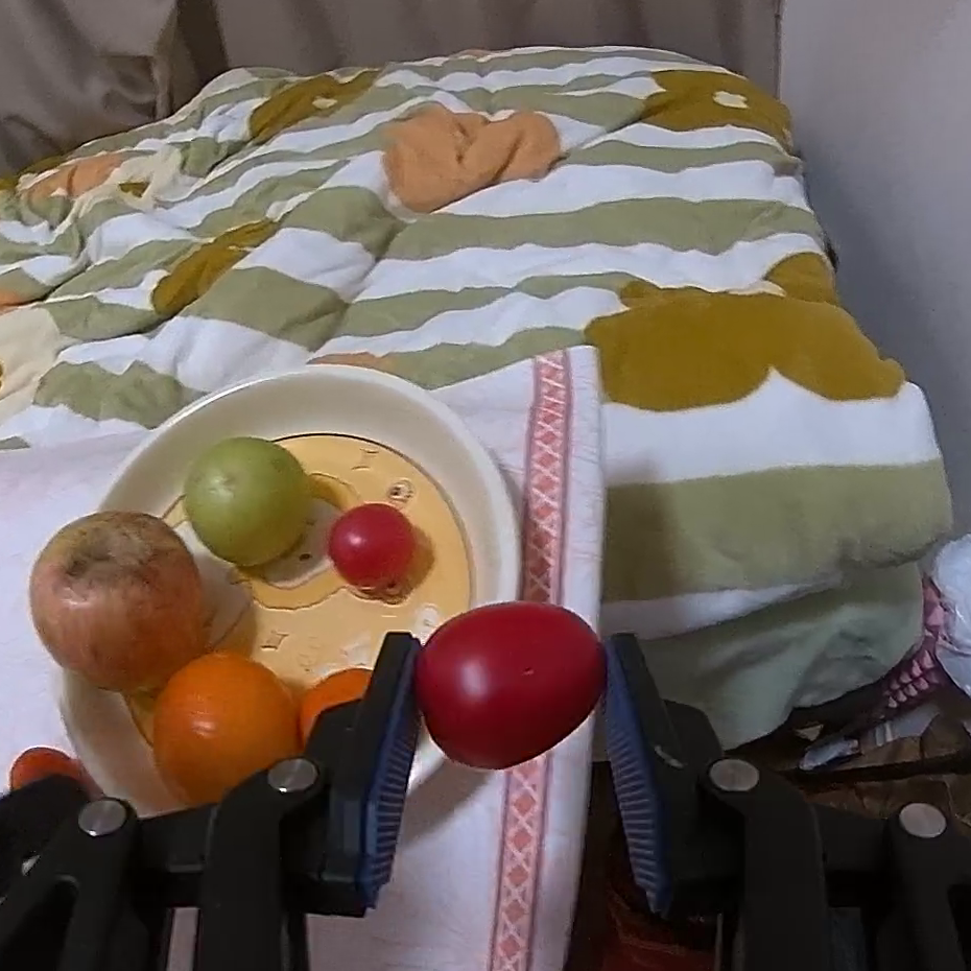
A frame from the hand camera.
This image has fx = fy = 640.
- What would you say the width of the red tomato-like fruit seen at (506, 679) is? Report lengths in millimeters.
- 34 mm
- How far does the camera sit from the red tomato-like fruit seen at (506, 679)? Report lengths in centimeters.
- 10.3 cm
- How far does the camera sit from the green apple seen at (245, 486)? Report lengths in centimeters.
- 22.1 cm
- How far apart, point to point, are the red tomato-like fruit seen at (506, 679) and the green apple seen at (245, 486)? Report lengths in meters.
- 0.156 m
